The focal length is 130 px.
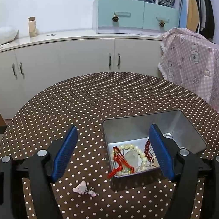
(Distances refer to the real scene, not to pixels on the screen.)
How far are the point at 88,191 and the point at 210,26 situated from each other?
1.55 metres

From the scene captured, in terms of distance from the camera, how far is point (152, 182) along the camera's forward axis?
0.18 meters

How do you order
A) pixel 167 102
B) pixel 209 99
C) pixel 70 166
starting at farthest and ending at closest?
pixel 209 99 > pixel 167 102 > pixel 70 166

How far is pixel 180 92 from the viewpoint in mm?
380

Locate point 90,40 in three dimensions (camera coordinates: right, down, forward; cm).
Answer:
(-13.7, -46.6, 80.6)

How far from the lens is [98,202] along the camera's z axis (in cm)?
15.6

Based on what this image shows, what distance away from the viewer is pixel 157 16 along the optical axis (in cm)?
84.4

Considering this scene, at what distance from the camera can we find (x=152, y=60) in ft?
3.29

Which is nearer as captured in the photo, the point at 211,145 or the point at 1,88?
the point at 211,145

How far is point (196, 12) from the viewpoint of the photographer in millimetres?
763

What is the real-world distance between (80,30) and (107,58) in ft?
1.60

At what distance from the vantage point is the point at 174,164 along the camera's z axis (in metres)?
0.07

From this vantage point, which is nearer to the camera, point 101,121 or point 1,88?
point 101,121

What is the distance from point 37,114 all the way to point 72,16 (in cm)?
116.5

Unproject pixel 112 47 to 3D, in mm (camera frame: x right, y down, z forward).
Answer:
(23, -436, 875)

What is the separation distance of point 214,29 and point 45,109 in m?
1.60

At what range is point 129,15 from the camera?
2.680 ft
